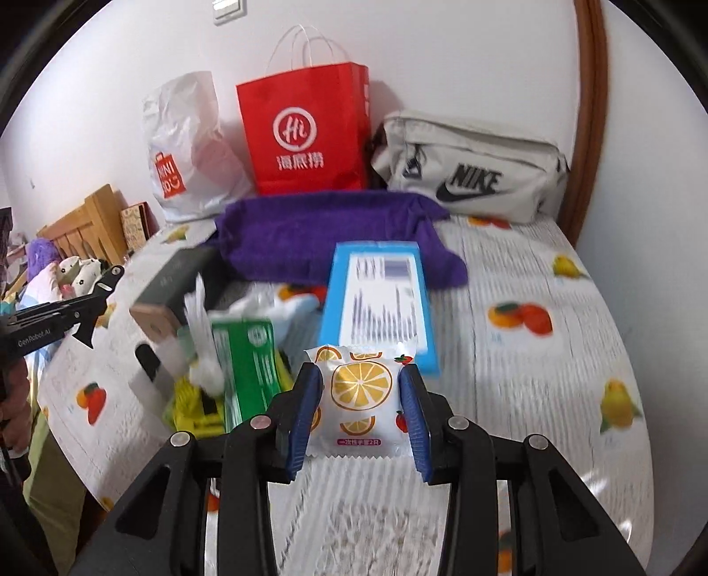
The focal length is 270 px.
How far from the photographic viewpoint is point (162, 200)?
470mm

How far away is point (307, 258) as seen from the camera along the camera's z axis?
0.309 m

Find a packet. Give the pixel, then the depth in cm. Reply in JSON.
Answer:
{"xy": [360, 398], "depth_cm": 11.9}

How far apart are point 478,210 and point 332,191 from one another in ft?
0.862

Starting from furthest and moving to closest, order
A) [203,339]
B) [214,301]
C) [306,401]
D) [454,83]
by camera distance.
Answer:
[454,83], [214,301], [203,339], [306,401]

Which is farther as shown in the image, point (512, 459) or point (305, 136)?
point (305, 136)

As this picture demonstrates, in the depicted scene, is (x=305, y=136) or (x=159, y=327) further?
(x=305, y=136)

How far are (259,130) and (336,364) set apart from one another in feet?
1.622

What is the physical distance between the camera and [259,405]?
173mm

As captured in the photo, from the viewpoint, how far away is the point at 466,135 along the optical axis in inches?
14.70

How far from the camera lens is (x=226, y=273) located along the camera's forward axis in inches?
12.98

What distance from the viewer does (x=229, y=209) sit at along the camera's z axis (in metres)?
0.443

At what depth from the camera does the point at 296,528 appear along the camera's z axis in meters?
0.142

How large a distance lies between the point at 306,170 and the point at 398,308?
14.89 inches

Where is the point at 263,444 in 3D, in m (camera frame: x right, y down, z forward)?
(-0.028, 0.042, 0.069)

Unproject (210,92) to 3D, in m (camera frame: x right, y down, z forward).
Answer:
(-0.289, -0.404, 0.351)

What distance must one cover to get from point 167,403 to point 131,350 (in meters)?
0.150

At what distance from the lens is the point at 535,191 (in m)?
0.385
